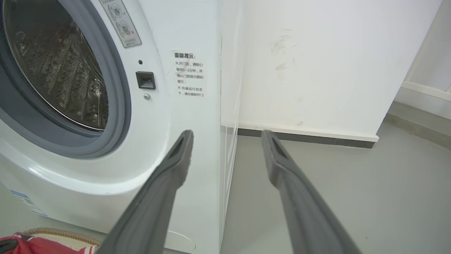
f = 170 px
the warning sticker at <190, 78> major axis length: 48 mm
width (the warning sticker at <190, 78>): 34 mm
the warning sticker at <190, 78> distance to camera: 190 mm
